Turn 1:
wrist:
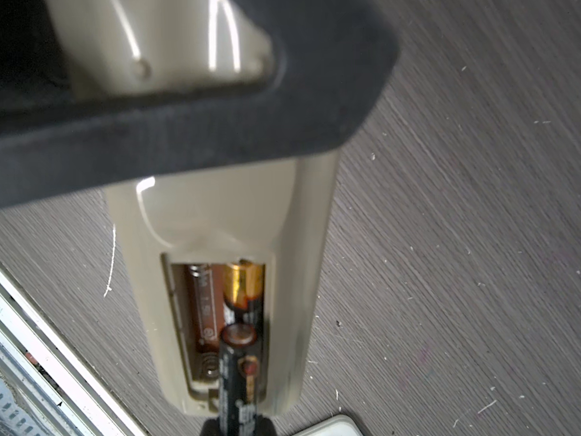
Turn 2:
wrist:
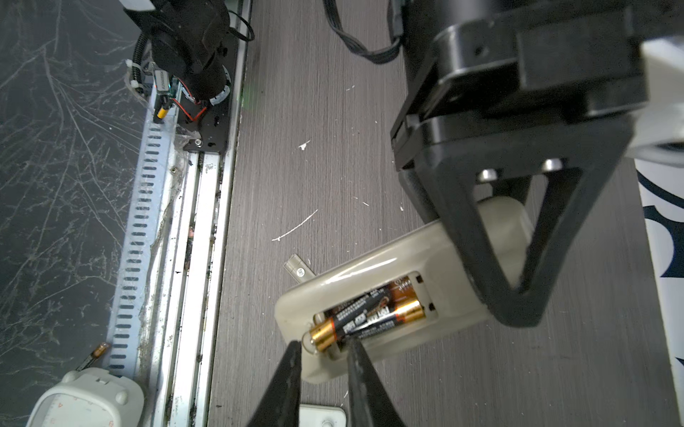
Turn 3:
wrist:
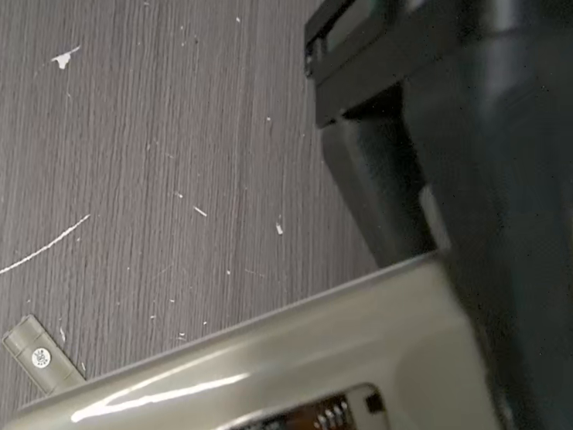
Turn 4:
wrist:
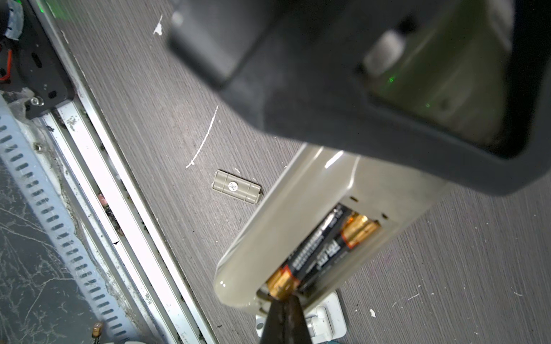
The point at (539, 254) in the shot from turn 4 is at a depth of 11.6 inches.
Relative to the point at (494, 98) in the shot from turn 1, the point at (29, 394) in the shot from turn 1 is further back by 1.8 inches.
